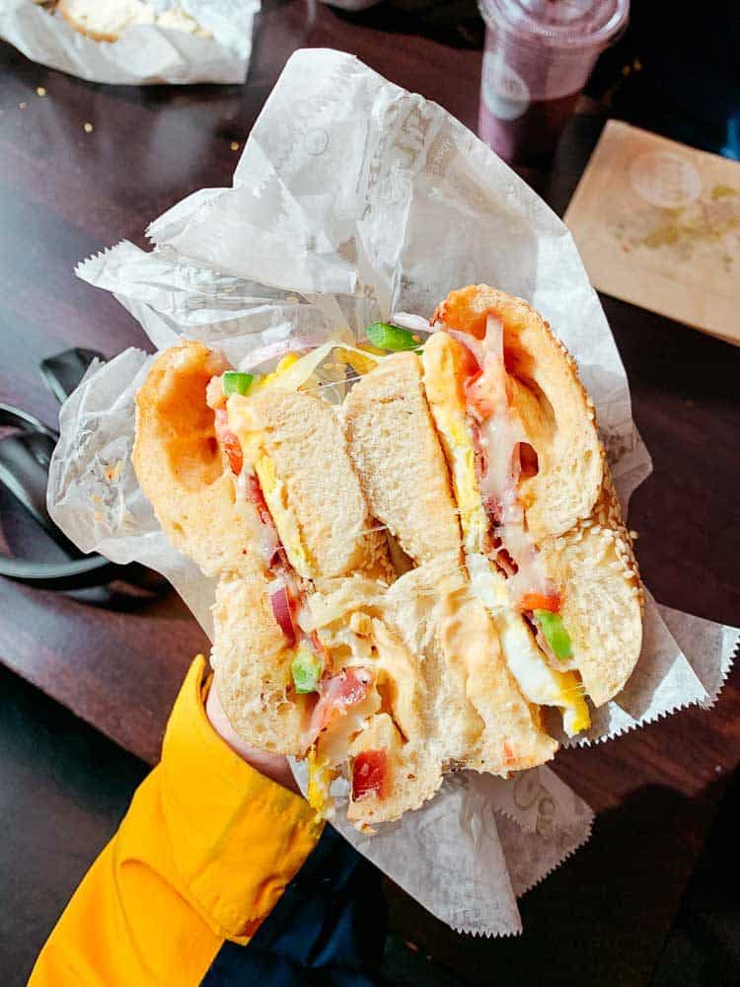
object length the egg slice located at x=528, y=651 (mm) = 52
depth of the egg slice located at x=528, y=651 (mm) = 330
